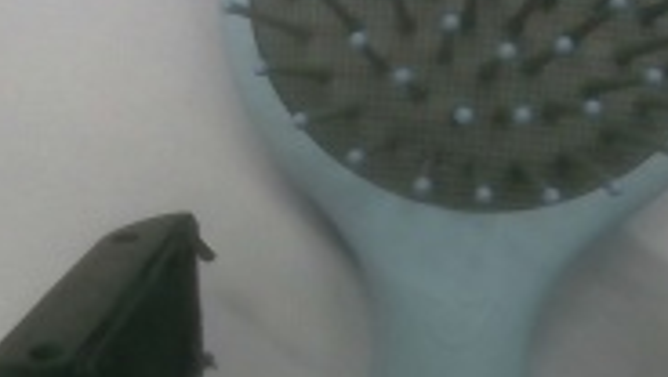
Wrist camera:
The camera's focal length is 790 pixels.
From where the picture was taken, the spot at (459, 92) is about 9 cm away.
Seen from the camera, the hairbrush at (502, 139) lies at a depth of 9 cm.
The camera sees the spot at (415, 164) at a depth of 9 cm.
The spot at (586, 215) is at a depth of 9 cm.
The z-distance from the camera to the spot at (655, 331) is 12 cm.
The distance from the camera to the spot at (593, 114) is 9 cm.
